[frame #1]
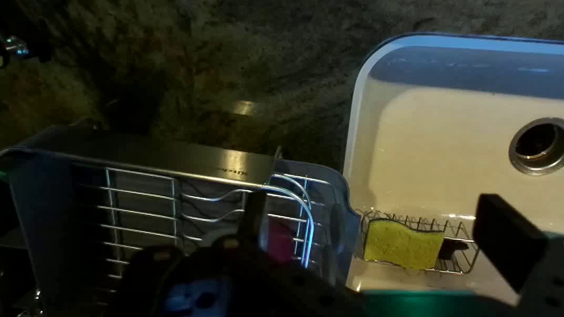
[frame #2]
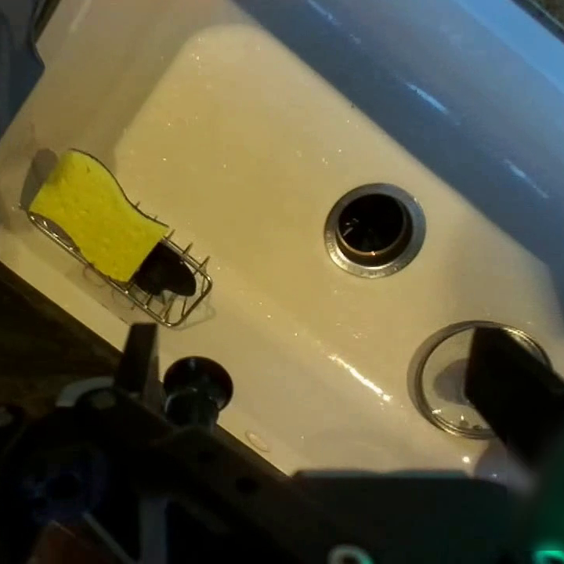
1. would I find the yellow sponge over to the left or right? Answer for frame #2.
Left
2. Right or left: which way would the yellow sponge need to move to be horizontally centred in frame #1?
Left
